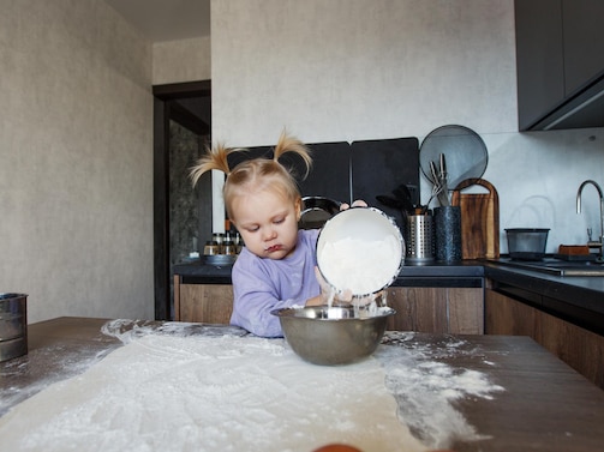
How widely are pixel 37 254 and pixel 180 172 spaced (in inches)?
117

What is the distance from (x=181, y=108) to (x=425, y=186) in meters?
2.54

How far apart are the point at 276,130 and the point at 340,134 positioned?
13.2 inches

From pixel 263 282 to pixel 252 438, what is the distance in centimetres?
62

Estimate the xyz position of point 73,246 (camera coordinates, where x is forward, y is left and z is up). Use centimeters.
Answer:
(242, 133, -12)

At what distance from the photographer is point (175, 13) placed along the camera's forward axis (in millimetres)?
2849

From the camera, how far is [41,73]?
220cm

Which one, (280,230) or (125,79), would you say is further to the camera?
(125,79)

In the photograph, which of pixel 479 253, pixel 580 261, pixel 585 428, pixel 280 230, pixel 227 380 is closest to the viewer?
pixel 585 428

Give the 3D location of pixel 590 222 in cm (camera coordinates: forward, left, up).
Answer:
(178, -127, 2)

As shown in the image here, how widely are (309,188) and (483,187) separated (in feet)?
2.70

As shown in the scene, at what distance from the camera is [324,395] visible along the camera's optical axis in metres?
0.51

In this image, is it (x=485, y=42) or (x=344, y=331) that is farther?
(x=485, y=42)

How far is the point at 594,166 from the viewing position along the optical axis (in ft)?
5.86

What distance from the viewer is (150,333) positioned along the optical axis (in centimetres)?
86

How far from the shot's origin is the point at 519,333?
1234 mm

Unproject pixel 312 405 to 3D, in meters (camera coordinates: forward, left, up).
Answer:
(0.48, -0.01, -0.21)

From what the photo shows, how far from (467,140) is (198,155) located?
3.84 meters

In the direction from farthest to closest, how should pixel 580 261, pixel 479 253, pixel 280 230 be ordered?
1. pixel 479 253
2. pixel 580 261
3. pixel 280 230

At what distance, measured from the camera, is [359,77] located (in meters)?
2.03

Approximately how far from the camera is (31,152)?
2.12m

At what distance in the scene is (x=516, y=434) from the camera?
1.28 ft

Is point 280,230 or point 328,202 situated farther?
point 328,202
